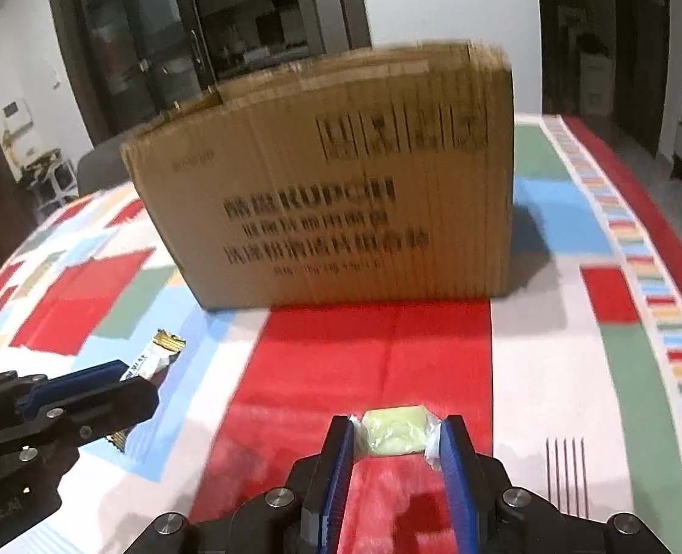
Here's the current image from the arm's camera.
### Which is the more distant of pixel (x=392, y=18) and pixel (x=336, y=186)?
Pixel (x=392, y=18).

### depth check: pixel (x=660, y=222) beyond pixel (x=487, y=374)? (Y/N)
Y.

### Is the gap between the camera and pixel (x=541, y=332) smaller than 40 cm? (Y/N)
Y.

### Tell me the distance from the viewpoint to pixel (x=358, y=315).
25.3 cm.

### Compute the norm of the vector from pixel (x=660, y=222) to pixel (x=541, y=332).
19.4 cm.

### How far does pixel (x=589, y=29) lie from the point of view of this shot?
225.0 cm.

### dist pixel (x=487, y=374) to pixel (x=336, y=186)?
13.2 cm.

